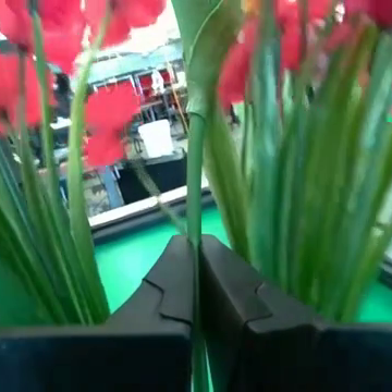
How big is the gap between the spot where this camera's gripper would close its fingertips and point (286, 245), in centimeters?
3.7

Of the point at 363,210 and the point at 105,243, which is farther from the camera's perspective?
the point at 105,243

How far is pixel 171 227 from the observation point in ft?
1.985

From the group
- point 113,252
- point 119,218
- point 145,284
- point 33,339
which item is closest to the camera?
point 33,339

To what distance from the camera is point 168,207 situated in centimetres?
65.8

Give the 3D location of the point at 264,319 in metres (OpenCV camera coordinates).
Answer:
(0.011, 0.021, 0.061)

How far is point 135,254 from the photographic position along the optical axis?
0.540m

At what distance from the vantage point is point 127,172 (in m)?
2.529

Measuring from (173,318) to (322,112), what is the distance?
3.87 inches

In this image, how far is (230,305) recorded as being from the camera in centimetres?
7.1

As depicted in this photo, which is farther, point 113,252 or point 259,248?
point 113,252

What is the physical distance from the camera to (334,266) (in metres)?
0.129

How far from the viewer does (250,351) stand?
62mm

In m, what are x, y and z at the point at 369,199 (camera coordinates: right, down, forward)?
(0.061, 0.001, 0.132)

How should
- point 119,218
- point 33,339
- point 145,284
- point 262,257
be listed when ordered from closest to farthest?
point 33,339, point 145,284, point 262,257, point 119,218

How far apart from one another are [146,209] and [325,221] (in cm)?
56.9

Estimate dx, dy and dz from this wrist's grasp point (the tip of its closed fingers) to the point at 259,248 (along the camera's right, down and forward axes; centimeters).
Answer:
(2.4, 0.0, 1.6)

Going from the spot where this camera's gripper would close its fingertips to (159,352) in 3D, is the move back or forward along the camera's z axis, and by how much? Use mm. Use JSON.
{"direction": "back", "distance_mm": 75}

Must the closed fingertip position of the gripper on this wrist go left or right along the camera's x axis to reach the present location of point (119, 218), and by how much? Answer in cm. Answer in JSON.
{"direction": "left", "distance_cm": 14.7}

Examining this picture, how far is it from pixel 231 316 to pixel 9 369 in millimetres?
45

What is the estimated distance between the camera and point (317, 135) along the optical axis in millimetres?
129

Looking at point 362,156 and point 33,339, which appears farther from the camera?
point 362,156

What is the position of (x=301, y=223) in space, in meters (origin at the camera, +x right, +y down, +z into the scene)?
(0.036, 0.010, 0.128)

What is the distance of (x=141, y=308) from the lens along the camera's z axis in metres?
0.062

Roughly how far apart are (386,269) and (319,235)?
27.2 centimetres
